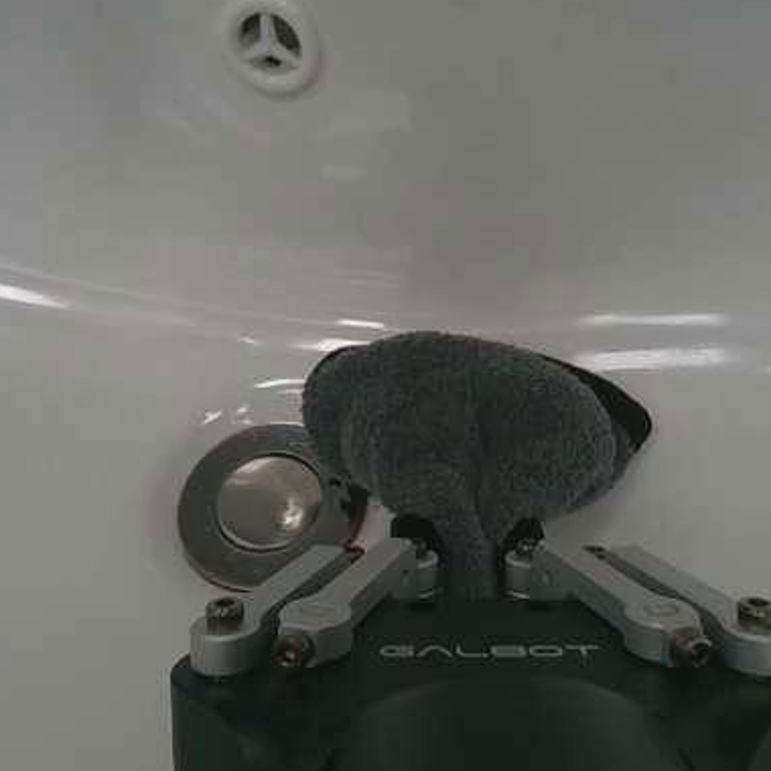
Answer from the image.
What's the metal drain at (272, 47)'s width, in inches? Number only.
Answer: 1.2
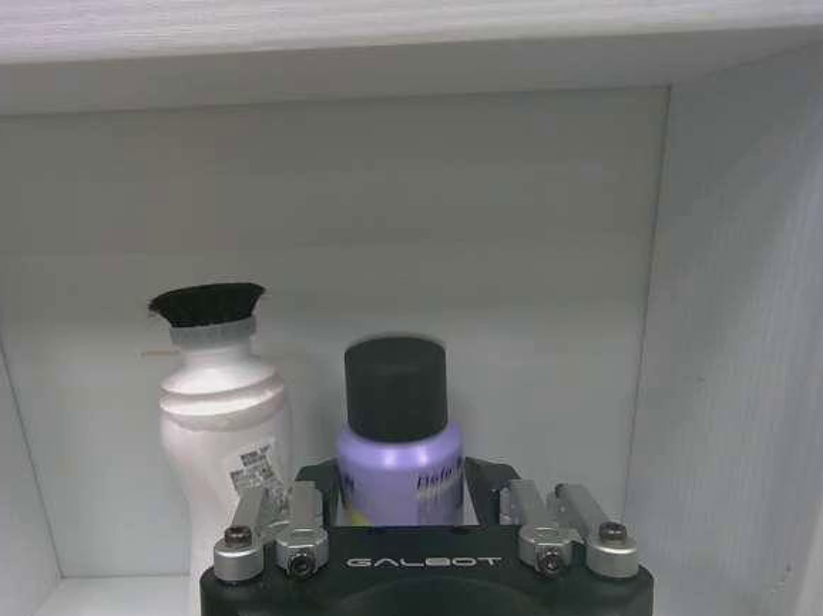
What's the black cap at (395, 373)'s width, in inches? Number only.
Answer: 1.3
